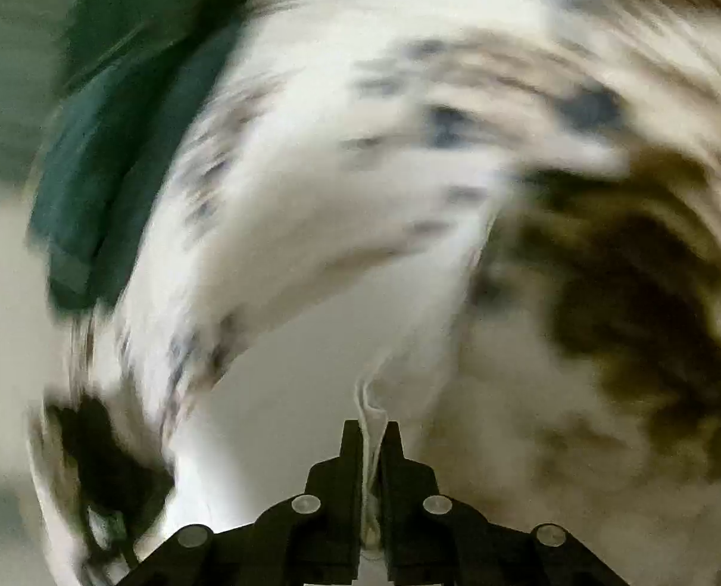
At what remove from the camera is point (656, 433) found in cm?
10.0

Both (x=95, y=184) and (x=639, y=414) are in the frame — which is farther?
(x=95, y=184)

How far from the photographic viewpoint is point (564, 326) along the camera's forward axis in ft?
0.45

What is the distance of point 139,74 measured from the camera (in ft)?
1.26

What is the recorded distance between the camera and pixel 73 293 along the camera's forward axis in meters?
0.50

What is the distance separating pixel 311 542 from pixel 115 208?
563 mm

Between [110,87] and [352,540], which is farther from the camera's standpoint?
[110,87]

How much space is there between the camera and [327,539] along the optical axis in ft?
0.22

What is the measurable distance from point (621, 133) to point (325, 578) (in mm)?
210

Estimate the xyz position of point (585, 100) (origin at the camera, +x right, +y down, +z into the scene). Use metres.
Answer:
(0.118, -0.108, 0.149)

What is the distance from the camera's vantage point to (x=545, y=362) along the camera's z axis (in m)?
0.14

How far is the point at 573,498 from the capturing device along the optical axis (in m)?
0.11

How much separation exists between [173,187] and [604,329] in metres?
0.48

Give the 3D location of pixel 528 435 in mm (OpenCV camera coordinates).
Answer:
(72, 59, 135)

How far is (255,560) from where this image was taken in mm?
55

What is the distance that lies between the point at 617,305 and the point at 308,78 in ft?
1.04

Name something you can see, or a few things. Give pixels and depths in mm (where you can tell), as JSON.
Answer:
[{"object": "white T-shirt", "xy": [373, 409]}, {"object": "dark green blanket", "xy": [105, 130], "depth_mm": 411}]

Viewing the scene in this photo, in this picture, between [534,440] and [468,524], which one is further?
[534,440]
